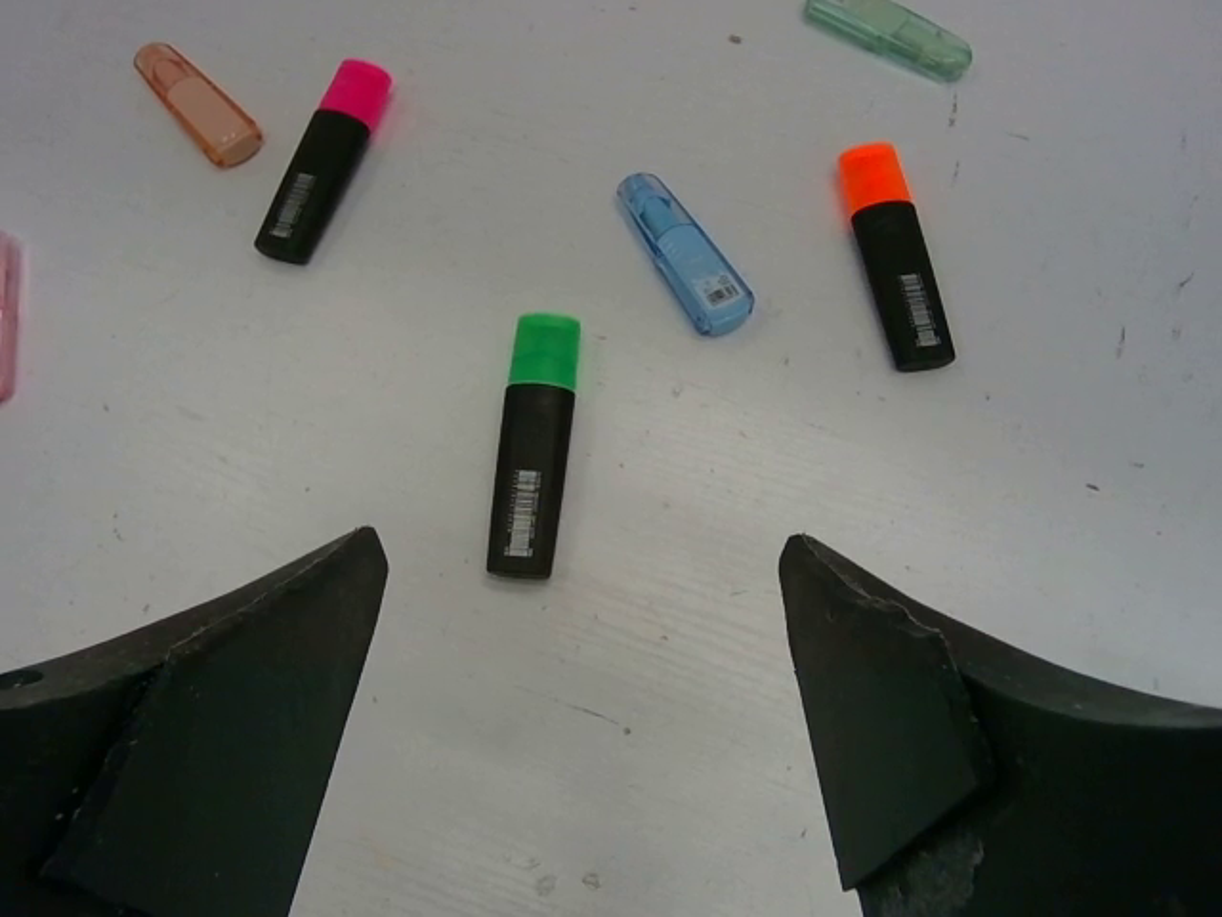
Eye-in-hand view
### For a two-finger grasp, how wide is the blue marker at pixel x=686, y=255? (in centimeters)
2.6 cm.

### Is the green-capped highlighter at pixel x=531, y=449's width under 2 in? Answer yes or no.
Yes.

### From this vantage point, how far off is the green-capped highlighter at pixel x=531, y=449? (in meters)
0.280 m.

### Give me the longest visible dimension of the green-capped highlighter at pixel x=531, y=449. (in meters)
0.106 m.

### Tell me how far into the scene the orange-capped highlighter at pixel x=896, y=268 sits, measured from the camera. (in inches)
12.0 in.

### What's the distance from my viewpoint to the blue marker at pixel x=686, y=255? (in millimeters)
311 mm.

